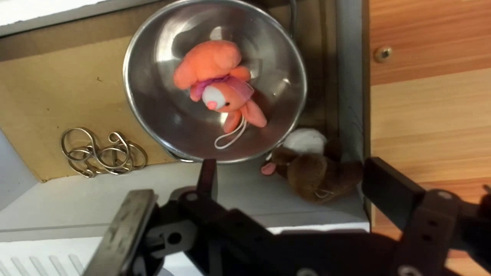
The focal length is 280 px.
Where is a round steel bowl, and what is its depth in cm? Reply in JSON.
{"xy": [154, 111], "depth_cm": 22.0}
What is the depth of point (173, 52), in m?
0.214
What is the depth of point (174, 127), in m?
0.228
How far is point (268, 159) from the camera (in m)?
0.213
